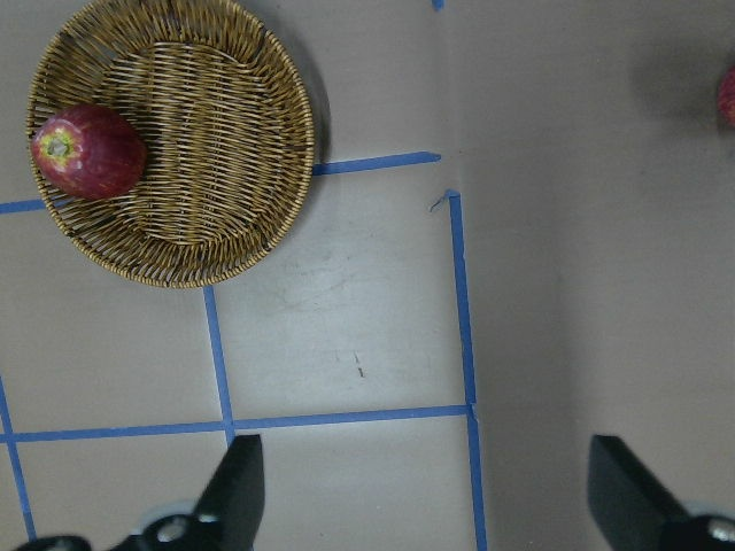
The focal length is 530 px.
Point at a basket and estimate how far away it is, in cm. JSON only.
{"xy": [210, 91], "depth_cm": 46.8}
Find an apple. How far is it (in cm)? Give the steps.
Position in the image: (87, 149)
Opposite edges: (57, 186), (124, 119)
Apparent size = √((124 - 57)² + (186 - 119)²) = 95 px
True size ≈ 7.7 cm
Distance = focal length × true size / apparent size = 530 × 7.7 / 95 = 43.0 cm
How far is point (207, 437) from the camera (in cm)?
52.7
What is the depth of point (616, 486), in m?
0.129
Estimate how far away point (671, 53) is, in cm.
44.1
